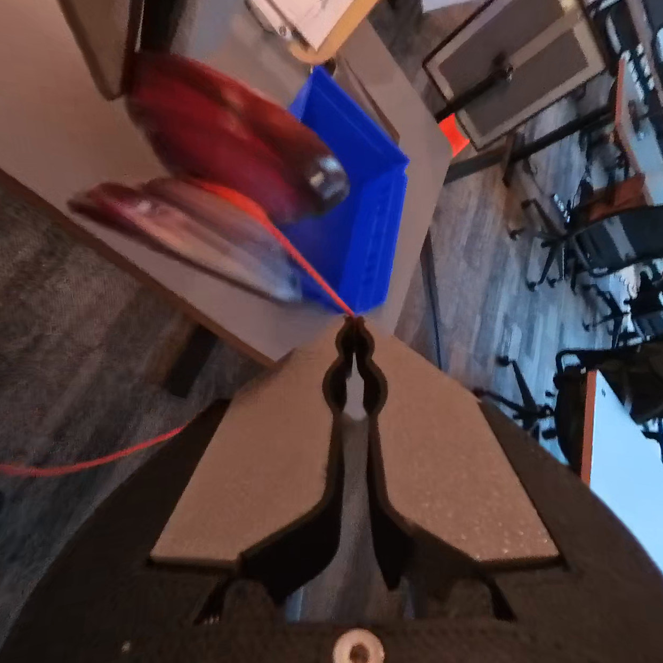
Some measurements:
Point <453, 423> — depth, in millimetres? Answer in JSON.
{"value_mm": 88}
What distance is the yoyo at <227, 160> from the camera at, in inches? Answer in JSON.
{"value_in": 3.5}
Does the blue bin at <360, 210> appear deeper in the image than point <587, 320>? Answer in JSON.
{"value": false}
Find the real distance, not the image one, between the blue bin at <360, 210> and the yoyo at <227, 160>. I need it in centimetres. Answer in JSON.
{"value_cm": 73.5}
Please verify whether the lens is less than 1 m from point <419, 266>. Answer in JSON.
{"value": false}
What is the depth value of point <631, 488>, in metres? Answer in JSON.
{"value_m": 1.536}
